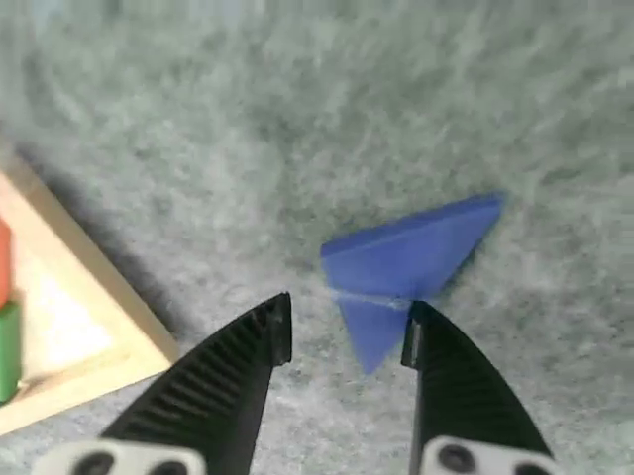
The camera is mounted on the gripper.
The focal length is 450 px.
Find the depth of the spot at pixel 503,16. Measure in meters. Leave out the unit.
0.09
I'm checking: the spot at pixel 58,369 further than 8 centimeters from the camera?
Yes
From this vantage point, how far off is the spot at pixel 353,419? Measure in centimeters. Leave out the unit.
15
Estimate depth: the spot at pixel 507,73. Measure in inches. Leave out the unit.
4
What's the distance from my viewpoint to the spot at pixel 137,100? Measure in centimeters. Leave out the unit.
10
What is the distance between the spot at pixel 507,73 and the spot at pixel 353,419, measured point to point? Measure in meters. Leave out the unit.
0.11
